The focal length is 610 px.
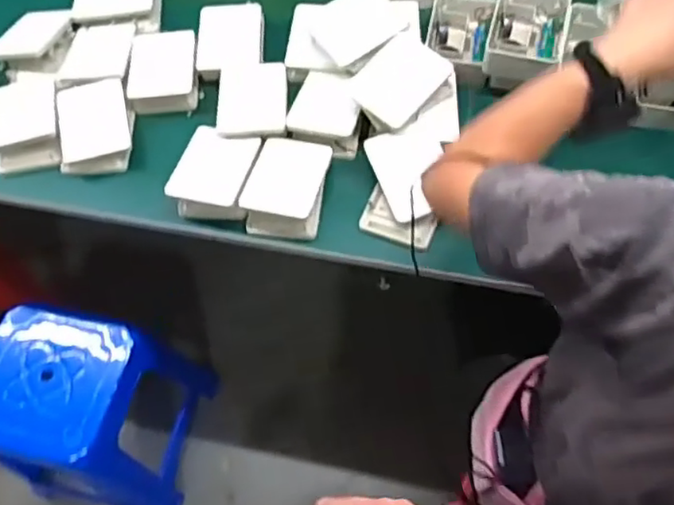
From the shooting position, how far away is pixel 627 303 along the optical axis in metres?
0.497

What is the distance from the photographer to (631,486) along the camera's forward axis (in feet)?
1.800

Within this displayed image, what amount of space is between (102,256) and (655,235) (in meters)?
1.421

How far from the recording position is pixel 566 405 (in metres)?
0.616

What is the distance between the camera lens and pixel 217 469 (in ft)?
4.683

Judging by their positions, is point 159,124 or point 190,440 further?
point 190,440

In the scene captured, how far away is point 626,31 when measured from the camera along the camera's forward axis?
601 mm

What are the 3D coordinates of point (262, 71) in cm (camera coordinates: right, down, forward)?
(-11.5, -27.8, 94.3)

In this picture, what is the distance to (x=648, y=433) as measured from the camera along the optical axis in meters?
0.518

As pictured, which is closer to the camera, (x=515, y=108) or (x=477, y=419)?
(x=515, y=108)

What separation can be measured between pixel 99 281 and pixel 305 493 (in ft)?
2.526

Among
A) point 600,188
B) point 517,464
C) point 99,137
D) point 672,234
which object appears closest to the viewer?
point 672,234

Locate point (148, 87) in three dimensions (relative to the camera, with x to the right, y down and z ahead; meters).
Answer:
(-0.291, -0.254, 0.943)

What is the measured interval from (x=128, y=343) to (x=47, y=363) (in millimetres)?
145

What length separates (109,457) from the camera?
3.690 feet

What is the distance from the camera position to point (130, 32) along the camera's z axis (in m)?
1.009

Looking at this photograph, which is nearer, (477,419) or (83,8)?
(477,419)

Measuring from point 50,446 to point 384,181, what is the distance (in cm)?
75.7

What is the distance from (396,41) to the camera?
0.922 meters

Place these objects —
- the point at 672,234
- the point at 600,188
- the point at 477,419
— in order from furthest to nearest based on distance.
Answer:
the point at 477,419 → the point at 600,188 → the point at 672,234

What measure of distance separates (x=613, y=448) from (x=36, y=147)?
0.853 metres

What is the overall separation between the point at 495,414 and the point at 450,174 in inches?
12.67

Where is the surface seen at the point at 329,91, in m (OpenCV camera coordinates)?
(-0.011, -0.239, 0.907)
